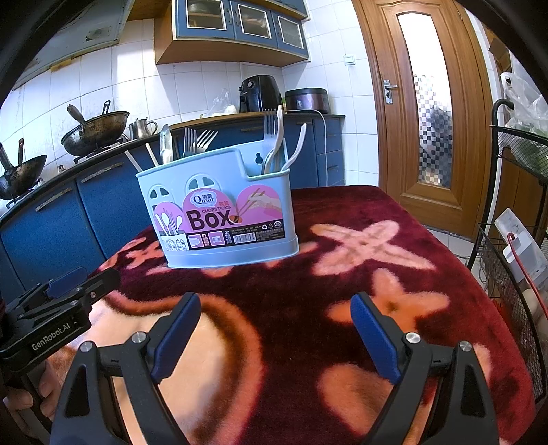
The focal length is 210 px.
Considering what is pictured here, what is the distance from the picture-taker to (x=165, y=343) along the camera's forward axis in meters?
0.067

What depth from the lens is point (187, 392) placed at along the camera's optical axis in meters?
0.109

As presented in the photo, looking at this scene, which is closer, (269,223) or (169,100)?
(269,223)

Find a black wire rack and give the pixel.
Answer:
(514, 267)

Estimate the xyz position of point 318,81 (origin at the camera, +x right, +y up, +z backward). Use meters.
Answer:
(0.345, 1.222, -1.285)

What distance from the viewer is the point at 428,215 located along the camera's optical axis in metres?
1.197

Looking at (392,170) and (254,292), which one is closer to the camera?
(254,292)

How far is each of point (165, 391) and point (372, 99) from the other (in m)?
1.650

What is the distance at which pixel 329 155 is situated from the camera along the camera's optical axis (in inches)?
52.31

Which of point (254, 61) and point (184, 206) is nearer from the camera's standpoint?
point (184, 206)

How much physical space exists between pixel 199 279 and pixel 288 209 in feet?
0.426

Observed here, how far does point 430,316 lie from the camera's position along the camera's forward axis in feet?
0.421

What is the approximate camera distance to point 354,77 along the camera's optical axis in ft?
3.588

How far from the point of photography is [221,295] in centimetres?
19.8

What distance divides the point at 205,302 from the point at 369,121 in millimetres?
1543

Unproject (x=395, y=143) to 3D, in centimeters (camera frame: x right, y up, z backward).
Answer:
(82.6, 64.7, -116.0)

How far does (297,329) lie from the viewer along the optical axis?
152mm

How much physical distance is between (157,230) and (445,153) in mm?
1549
